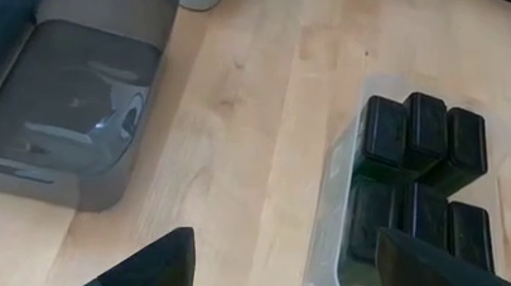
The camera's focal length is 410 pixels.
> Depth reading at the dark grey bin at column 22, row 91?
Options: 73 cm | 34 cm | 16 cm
34 cm
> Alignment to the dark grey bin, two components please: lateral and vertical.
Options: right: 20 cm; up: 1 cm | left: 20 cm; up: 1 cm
left: 20 cm; up: 1 cm
